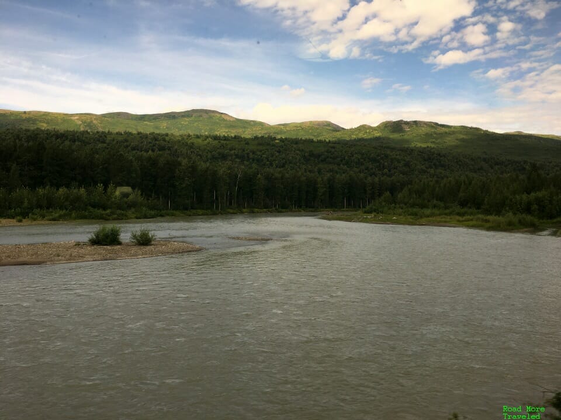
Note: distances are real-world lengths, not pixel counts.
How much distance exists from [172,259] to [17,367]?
75.3 feet

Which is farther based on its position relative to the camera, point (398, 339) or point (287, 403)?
point (398, 339)

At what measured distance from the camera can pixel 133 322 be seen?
18.3 meters

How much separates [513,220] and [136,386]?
81966mm

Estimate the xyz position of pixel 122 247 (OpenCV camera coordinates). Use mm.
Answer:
(-16027, 3822, 41125)

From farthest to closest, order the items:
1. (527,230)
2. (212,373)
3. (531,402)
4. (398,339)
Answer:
(527,230) → (398,339) → (212,373) → (531,402)

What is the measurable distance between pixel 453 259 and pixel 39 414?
3502 centimetres

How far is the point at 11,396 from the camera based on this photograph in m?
11.4

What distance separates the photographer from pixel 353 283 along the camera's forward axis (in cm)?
2683

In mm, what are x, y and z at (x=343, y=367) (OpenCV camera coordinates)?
(2125, 5347, 13719)

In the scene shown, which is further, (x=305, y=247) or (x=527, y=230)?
(x=527, y=230)

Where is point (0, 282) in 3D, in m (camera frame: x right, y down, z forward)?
(-18.08, 4.67, 26.22)

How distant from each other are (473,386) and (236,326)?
9.59 m

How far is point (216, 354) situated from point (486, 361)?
9.57 meters

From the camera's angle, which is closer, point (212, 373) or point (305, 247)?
point (212, 373)

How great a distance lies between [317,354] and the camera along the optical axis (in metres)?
14.8

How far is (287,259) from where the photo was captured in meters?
37.5

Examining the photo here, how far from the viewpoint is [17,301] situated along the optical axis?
838 inches

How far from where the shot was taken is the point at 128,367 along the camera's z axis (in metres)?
13.5

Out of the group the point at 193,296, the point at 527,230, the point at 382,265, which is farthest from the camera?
the point at 527,230

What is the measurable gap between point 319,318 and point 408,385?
709 centimetres

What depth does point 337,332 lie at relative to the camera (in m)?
17.2

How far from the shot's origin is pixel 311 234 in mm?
64750
